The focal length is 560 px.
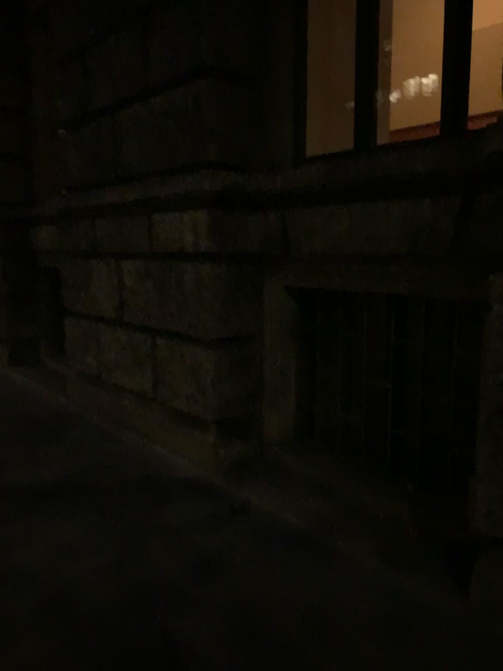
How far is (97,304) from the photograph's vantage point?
14.8ft

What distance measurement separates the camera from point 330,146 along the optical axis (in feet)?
13.3

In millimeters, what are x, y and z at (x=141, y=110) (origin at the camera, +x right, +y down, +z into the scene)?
(-711, -1422, 3654)

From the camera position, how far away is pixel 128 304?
4070 mm

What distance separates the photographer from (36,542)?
8.89 feet

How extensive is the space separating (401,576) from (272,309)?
5.61ft

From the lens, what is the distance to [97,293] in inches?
177

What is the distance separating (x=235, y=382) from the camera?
3.47 meters

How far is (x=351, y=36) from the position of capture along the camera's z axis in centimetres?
407

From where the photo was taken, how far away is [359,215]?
278 centimetres

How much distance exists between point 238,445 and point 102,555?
1145mm

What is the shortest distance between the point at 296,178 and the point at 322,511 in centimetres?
174

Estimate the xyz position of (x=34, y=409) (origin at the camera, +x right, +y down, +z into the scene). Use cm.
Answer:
(-187, 70, 484)

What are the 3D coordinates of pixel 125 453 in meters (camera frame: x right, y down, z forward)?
(-0.85, 0.86, 3.83)

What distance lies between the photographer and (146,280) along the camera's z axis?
12.6ft
